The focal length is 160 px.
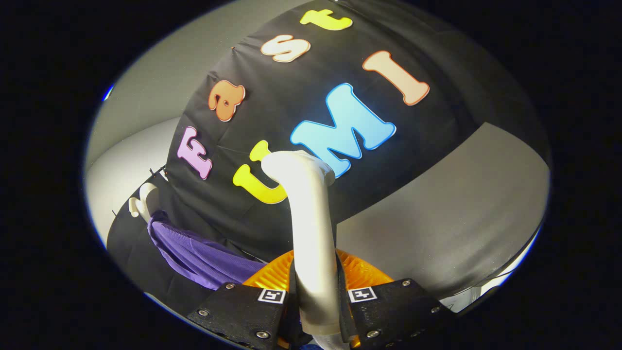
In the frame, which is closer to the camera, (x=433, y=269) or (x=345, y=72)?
(x=433, y=269)

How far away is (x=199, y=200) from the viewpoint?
83.2 centimetres

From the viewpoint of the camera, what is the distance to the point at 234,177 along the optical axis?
2.495 feet

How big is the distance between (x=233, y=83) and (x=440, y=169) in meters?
0.87

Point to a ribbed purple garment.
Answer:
(194,253)

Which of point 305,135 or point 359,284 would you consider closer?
point 359,284

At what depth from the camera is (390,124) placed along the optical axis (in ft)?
1.71

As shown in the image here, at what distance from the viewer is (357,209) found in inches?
28.30

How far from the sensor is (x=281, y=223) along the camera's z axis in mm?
832

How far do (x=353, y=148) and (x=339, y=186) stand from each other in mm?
194

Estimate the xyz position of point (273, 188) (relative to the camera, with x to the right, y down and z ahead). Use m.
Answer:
(-0.206, 0.039, 0.752)

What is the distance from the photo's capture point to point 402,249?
23.3 centimetres

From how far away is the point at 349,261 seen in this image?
0.11m

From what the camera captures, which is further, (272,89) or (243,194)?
(243,194)

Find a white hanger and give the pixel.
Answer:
[141, 204]

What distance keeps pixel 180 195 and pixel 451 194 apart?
1370 mm

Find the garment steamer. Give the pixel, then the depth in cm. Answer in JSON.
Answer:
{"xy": [311, 233], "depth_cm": 11.2}

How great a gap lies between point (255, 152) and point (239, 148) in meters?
0.09

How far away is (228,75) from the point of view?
50.4 centimetres

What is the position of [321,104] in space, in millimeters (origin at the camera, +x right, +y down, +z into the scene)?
(23, -331, 536)
